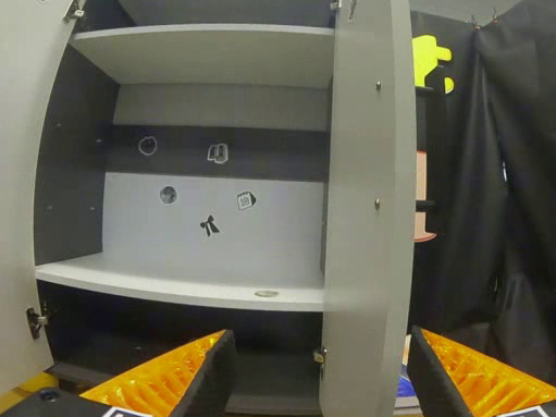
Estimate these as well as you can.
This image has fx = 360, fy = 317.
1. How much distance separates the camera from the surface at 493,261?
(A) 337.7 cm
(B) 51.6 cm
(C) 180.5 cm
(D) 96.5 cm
D
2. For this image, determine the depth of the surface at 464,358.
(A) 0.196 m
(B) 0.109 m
B
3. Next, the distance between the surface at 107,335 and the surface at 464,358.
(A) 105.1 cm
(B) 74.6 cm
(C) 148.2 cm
B
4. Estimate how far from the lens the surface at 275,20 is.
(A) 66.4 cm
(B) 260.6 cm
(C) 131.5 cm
A
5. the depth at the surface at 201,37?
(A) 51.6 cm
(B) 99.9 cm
A
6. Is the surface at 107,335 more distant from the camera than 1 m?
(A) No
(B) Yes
A
